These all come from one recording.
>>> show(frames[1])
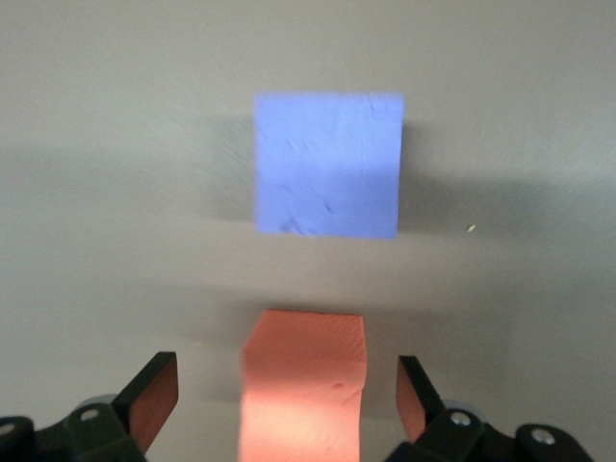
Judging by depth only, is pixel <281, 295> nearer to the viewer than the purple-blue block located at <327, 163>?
Nope
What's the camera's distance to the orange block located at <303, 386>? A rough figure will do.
181 mm
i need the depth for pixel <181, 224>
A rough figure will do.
231 mm
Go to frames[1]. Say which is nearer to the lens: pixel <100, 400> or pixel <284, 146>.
Pixel <284, 146>
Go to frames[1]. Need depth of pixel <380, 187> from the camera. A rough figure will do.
161 mm
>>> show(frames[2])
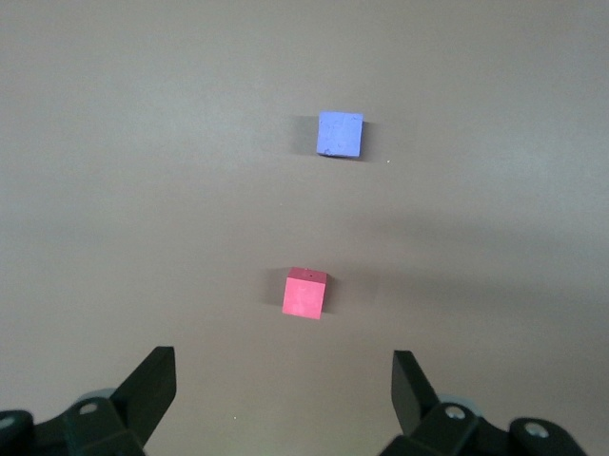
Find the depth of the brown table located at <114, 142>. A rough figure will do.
605 mm
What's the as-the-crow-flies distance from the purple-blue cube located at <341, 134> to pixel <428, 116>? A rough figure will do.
150 mm
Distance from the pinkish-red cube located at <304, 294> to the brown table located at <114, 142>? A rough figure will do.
400 mm
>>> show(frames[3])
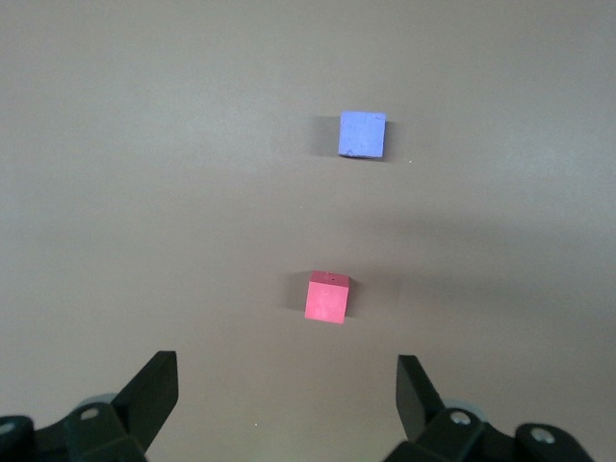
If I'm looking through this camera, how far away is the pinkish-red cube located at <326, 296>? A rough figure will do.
562 mm
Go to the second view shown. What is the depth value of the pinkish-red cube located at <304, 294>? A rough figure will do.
567 mm
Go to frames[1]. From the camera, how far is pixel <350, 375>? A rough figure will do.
180 mm
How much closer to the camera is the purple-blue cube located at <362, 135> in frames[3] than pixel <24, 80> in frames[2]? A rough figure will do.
80 mm
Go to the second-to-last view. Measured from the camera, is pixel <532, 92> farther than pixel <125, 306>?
Nope
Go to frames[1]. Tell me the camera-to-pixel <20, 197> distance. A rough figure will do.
238 mm
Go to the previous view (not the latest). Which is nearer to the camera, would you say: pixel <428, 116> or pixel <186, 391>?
Pixel <428, 116>
